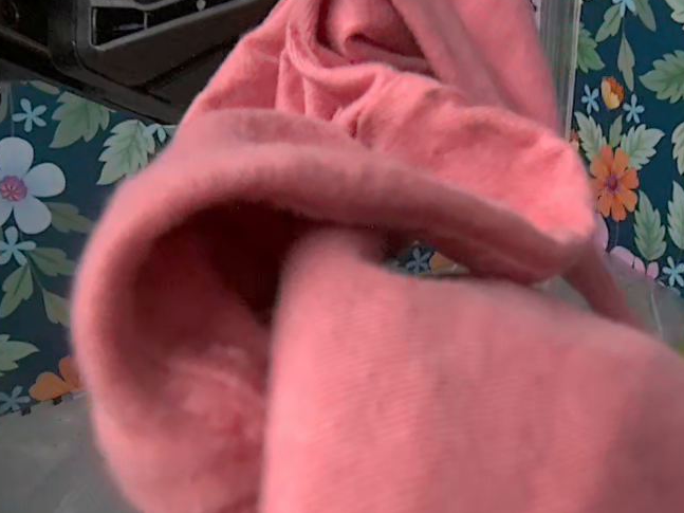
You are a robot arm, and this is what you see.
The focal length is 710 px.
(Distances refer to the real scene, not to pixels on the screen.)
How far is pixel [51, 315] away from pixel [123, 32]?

About 61.7 centimetres

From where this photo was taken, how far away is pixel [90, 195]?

About 74.0 centimetres

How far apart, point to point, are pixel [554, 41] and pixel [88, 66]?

About 78.2 centimetres

